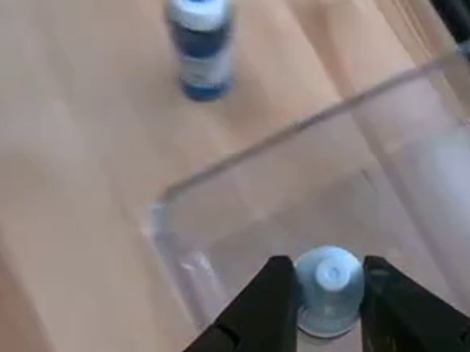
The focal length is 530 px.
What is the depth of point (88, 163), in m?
0.32
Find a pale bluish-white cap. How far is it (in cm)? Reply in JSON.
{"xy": [328, 268], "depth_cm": 10.1}
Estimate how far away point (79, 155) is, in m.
0.32
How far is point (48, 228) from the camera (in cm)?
30.9
